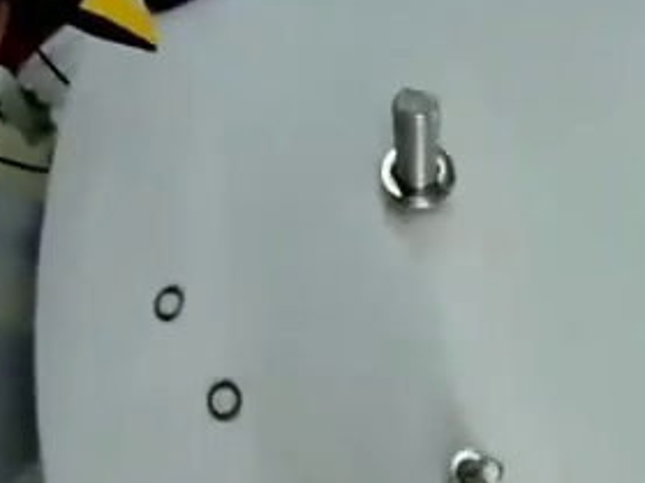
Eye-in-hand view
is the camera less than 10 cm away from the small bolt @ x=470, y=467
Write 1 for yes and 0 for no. 0
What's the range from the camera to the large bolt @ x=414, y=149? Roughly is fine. 20 cm
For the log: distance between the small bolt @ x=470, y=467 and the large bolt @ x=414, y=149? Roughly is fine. 13 cm
